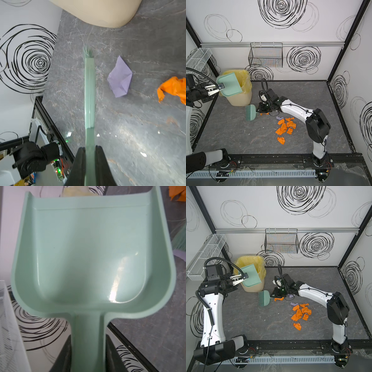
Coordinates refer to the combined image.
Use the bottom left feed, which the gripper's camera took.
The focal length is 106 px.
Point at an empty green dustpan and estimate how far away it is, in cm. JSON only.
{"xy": [92, 256], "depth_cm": 12.0}
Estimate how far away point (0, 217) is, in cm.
36.4
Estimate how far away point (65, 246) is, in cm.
12.4
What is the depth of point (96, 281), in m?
0.116
